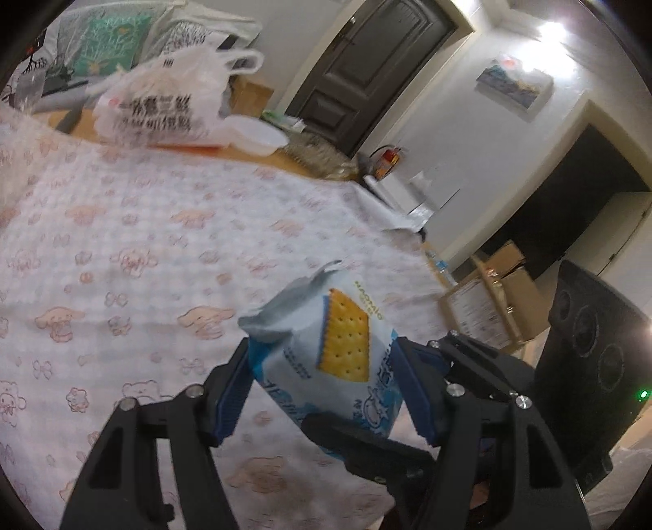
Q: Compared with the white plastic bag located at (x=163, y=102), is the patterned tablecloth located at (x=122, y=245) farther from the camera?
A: no
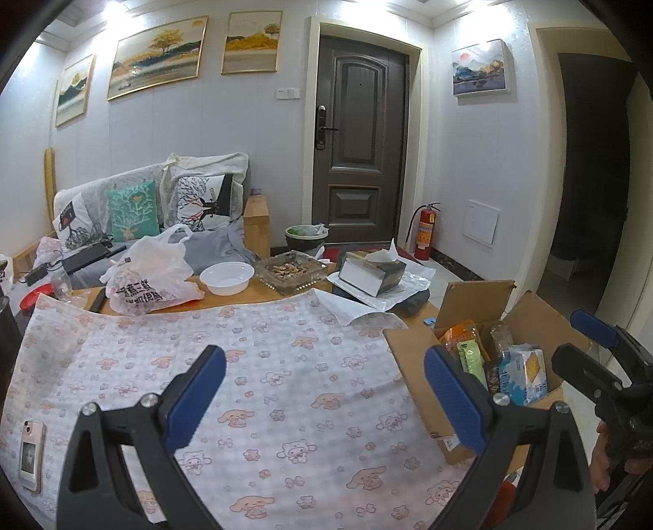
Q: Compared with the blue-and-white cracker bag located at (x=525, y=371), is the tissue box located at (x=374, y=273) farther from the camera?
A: yes
